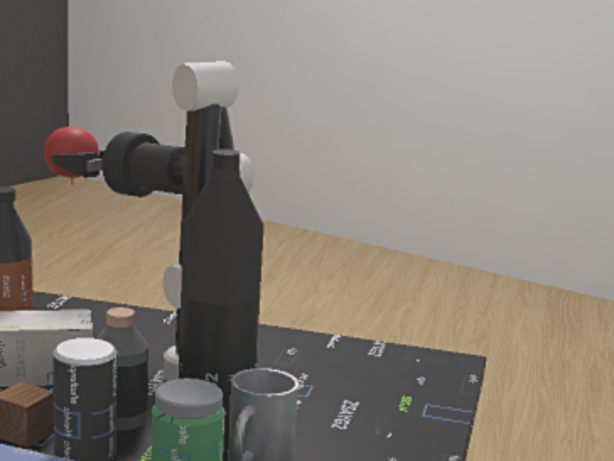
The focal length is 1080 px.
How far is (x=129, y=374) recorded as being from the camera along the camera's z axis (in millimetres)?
1170

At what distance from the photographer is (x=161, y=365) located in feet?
4.50

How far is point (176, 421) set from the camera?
1.00 m

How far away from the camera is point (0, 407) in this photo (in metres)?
1.13

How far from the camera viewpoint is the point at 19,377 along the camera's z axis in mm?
1273

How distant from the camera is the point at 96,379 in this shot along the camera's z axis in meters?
1.07

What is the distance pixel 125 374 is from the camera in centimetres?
116.9

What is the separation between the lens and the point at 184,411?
99.5 cm
